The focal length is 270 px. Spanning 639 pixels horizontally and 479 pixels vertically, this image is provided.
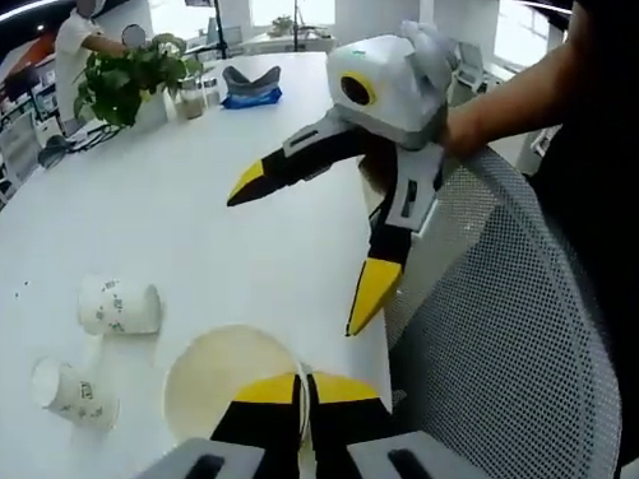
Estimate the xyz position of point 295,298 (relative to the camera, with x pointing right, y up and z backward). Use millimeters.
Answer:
(-26, -64, -286)

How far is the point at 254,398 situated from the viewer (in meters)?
0.079

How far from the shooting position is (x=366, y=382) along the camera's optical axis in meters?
0.225

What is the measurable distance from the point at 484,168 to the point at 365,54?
0.167 m

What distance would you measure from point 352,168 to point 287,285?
25.8 cm

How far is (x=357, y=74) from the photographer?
0.140m

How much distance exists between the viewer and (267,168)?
0.736ft

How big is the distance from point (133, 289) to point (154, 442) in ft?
0.519

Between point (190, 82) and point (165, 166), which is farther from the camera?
point (190, 82)

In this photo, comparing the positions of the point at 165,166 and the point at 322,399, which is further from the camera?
the point at 165,166

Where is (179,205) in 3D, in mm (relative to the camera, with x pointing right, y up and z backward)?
(-226, 56, -393)

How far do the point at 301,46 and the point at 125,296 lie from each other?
10.900 feet

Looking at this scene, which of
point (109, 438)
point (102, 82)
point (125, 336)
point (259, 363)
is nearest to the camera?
point (259, 363)

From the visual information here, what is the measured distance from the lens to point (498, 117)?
205 mm

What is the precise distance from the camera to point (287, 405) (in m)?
0.080

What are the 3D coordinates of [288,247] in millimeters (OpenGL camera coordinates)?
(-38, -10, -335)

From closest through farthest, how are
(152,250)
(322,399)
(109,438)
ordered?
(322,399) → (109,438) → (152,250)

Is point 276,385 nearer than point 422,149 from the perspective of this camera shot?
Yes

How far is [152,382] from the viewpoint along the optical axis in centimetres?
20.7

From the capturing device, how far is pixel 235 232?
35.3cm

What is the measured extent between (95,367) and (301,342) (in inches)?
9.82

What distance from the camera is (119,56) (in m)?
0.445

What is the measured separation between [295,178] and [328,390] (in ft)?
0.597
